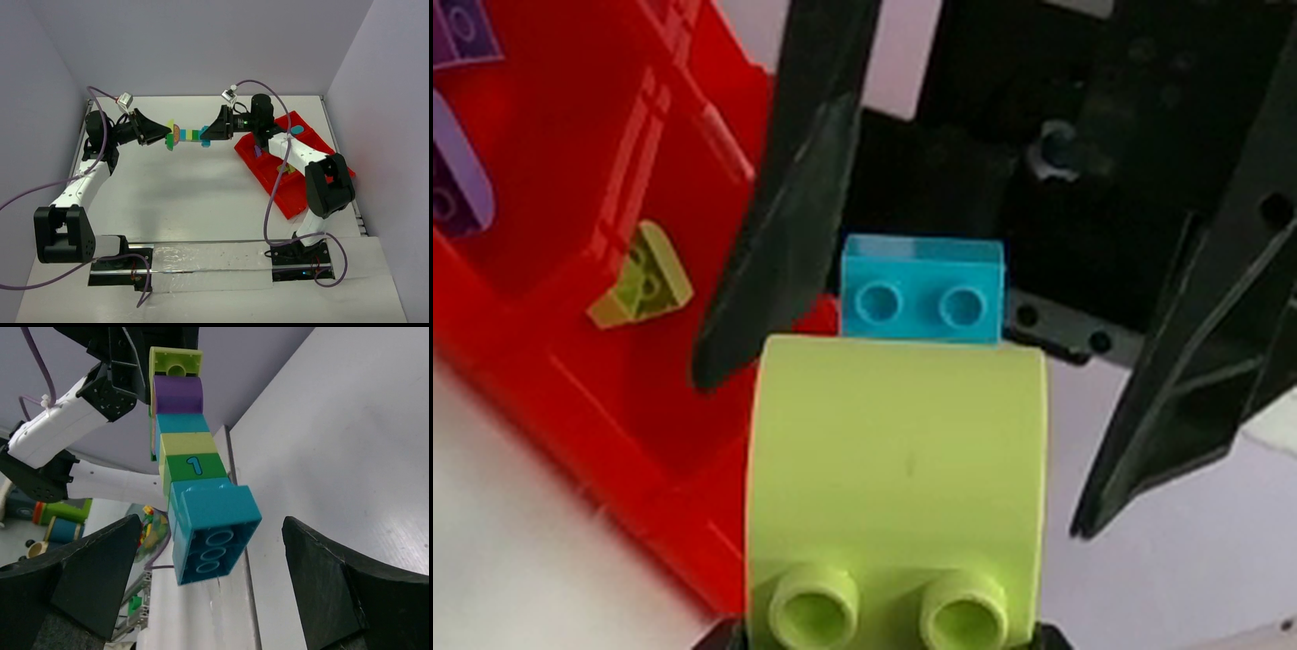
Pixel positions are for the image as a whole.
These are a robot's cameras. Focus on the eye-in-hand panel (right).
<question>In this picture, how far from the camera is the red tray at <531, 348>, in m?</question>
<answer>0.494</answer>
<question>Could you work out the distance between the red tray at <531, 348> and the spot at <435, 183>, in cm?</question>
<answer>7.6</answer>
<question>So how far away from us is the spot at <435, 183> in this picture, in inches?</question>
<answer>19.8</answer>
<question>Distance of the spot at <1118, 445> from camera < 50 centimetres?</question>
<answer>Yes.</answer>
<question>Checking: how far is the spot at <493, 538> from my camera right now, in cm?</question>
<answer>50.6</answer>
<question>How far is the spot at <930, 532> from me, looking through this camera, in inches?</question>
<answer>4.9</answer>
